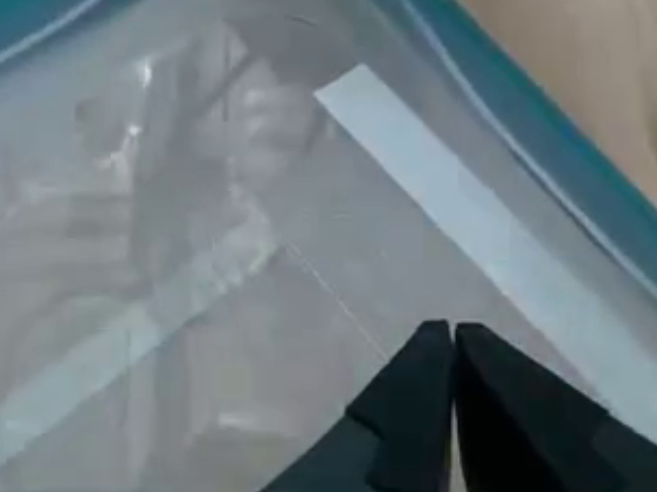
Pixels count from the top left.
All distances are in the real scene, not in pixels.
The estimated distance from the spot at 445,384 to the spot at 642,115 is 0.14m.
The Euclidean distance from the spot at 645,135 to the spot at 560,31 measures 0.04m.
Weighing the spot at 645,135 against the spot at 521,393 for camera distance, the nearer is the spot at 521,393.
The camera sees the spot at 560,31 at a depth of 0.19m.
